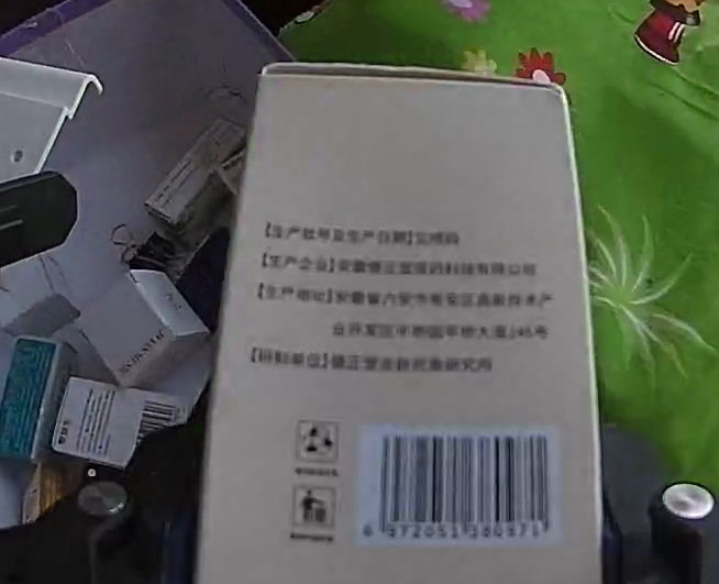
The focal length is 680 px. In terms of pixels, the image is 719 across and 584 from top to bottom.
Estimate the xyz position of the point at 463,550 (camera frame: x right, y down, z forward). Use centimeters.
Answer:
(1.2, 3.1, 7.5)

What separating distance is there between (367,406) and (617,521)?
1.39 inches

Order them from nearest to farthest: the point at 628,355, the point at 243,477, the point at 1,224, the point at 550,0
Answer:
the point at 243,477 → the point at 1,224 → the point at 628,355 → the point at 550,0

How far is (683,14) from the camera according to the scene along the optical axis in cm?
30.3

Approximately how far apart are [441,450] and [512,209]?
1.33 inches

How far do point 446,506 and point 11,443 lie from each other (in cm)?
30.9

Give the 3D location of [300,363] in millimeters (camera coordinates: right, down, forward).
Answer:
(-7, 9, 83)

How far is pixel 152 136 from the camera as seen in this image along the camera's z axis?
1.399 feet

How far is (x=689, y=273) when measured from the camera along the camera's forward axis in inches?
9.44

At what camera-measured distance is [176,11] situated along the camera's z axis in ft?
1.218

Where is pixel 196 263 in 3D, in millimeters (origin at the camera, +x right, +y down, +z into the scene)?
(-87, -14, 355)

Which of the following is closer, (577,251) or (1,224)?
(577,251)

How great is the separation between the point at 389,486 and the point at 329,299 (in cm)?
2.5

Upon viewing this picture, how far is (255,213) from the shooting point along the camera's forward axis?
0.089 metres

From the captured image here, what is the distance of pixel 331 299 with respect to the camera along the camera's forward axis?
8.6 centimetres

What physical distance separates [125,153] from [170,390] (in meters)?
0.185

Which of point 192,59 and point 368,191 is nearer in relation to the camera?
point 368,191

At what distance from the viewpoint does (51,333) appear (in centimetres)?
36.2

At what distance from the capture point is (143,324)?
30.4cm

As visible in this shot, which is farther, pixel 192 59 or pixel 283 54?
pixel 192 59

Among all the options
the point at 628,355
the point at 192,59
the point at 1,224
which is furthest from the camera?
the point at 192,59

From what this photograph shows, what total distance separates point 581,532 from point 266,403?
1.61 inches

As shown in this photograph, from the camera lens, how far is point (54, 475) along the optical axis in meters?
0.310
